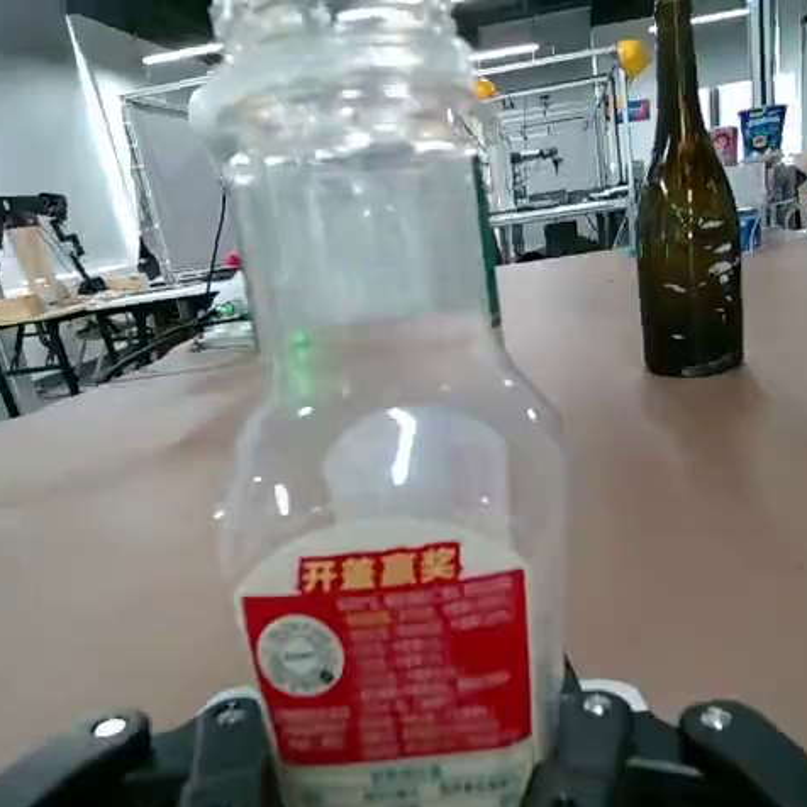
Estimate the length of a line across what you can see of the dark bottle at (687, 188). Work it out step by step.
Actual size: about 7.0 cm
Edges: (642, 190), (730, 187)
Size in pixels = sqrt((730 - 642)^2 + (190 - 187)^2) = 88 px
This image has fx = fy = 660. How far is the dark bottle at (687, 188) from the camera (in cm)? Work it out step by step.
Distance = focal length * actual size / size in pixels = 660 * 7.0 / 88 = 52.5 cm
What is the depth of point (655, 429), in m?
0.456
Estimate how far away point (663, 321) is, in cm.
55.7
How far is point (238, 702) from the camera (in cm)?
10.9
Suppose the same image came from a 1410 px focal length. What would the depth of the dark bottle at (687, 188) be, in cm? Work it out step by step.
Distance = focal length * actual size / size in pixels = 1410 * 7.0 / 88 = 112.2 cm
